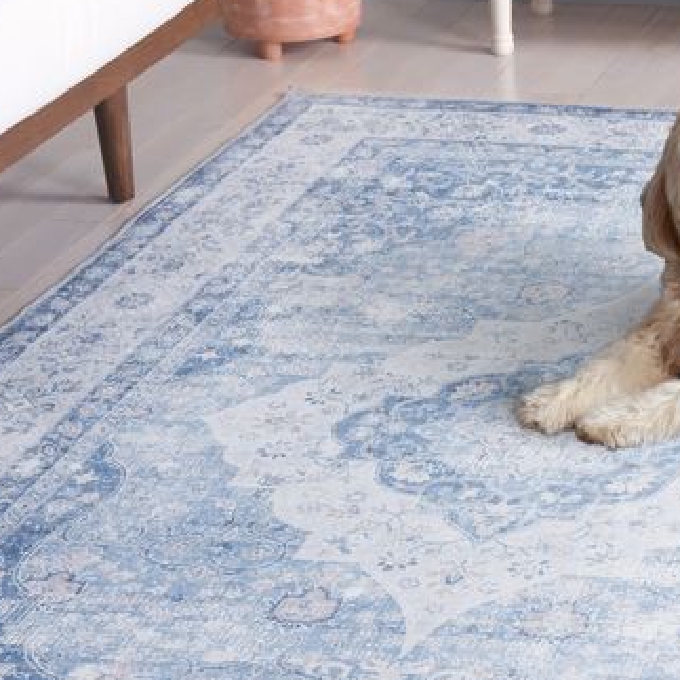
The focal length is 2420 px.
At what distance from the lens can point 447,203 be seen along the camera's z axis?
12.2 feet

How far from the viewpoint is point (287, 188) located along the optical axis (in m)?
3.85

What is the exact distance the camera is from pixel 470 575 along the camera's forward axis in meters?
2.68

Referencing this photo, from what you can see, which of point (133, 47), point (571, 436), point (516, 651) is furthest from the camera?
point (133, 47)

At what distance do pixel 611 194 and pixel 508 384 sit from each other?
0.66m

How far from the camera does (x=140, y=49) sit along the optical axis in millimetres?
3668

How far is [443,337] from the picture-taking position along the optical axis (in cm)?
328

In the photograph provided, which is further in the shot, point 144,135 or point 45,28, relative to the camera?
point 144,135

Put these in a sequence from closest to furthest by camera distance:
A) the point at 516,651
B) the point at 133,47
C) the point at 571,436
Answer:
1. the point at 516,651
2. the point at 571,436
3. the point at 133,47

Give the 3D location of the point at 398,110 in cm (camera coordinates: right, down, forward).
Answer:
(10, -39, 416)

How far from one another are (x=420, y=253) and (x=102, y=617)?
105 centimetres

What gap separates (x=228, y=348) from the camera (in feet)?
10.9

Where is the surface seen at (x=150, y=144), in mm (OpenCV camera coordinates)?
(-320, -331, 4128)

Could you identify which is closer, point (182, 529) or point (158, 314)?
point (182, 529)

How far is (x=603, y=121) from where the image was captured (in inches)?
158

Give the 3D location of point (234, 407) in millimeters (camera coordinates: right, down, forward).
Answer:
(-136, 87, 3136)

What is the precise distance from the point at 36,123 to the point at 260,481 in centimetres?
73

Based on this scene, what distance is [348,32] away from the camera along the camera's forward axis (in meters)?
4.53

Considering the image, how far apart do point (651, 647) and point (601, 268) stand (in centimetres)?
102

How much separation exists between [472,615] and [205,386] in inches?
28.5

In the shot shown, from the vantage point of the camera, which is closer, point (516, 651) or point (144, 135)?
point (516, 651)

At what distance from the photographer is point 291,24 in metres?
4.44

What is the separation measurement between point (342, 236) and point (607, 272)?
44 cm
